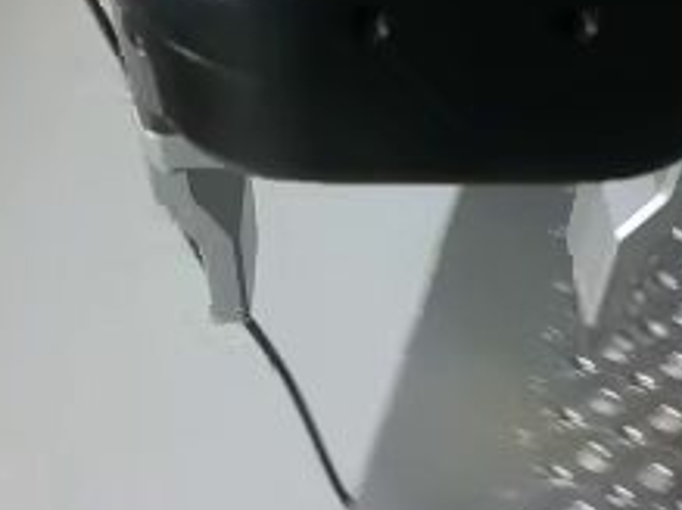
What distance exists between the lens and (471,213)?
14.57 inches

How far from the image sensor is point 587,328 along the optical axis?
340mm

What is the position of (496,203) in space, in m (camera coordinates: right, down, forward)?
(0.061, -0.020, 0.370)

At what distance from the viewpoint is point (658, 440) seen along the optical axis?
317 millimetres

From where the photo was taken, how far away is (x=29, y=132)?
0.430m

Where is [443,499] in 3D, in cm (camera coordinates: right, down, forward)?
(3.5, 8.3, 31.9)

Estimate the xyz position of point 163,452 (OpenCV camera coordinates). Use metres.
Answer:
(-0.065, 0.072, 0.345)

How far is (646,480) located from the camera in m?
0.311

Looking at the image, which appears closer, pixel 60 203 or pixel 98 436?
pixel 98 436

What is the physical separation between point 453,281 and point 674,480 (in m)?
0.104

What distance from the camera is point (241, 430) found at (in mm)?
344

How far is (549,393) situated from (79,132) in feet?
0.775

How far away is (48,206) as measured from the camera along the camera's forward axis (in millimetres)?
407

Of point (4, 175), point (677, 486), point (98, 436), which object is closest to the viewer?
point (677, 486)

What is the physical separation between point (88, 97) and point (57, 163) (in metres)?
0.036

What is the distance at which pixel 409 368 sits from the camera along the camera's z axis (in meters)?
0.344

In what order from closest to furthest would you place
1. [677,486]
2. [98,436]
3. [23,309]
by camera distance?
1. [677,486]
2. [98,436]
3. [23,309]

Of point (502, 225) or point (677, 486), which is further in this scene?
point (502, 225)

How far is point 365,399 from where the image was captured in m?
0.341

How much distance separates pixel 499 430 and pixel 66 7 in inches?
11.61

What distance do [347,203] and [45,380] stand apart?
13.8 centimetres

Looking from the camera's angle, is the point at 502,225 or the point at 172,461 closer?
the point at 172,461

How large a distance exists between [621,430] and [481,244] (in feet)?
0.285
